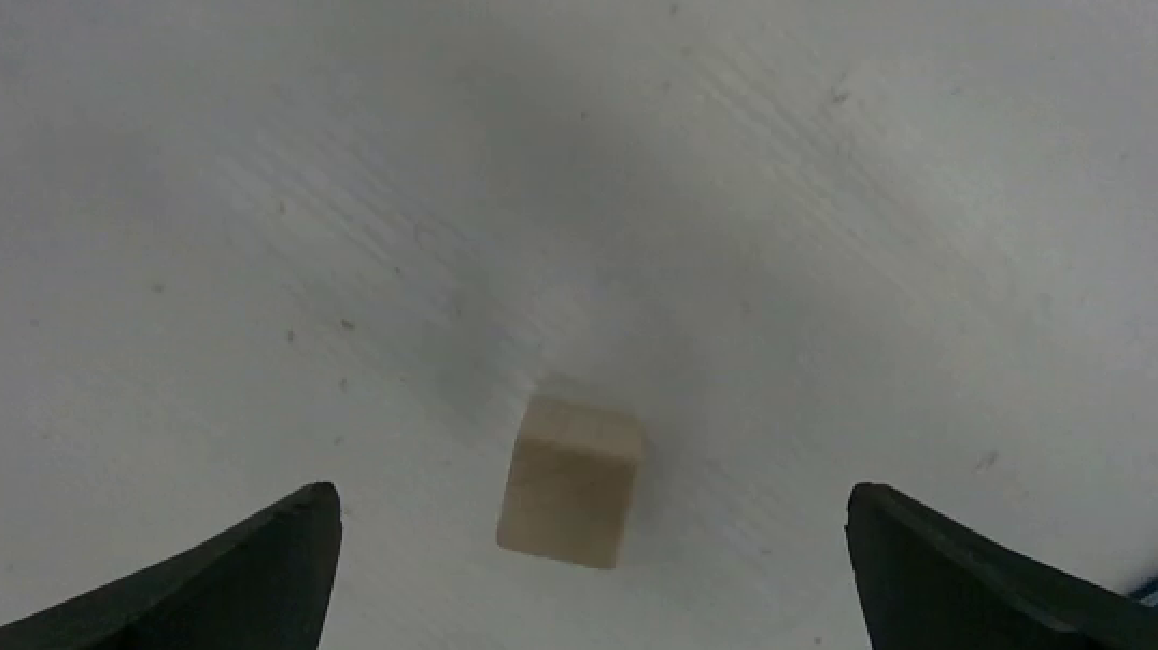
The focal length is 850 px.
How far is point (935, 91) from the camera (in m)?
0.195
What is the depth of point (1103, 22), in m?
0.189
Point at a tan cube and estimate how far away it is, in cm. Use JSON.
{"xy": [577, 455], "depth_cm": 19.9}
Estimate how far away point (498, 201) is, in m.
0.207
